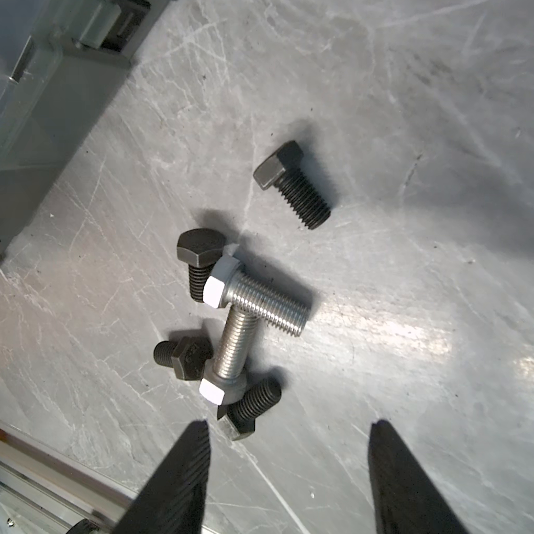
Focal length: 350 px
Reading across the image the way English is read, which one comes earlier, the black hex nut @ (200, 244) or the dark hex nut @ (284, 159)?

The black hex nut

Taking leftward in the camera view as positive, is the sideways position of the black hex nut @ (200, 244) minus that of the gripper positive or negative?

Positive

